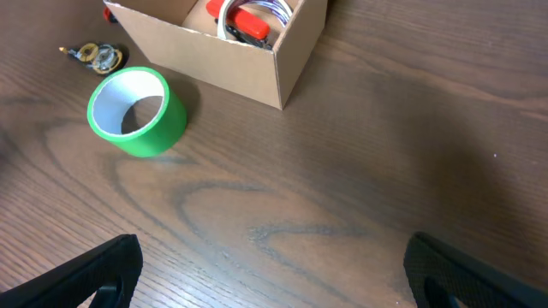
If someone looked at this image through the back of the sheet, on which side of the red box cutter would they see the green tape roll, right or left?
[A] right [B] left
A
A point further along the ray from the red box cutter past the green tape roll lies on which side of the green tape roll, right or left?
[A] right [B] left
B
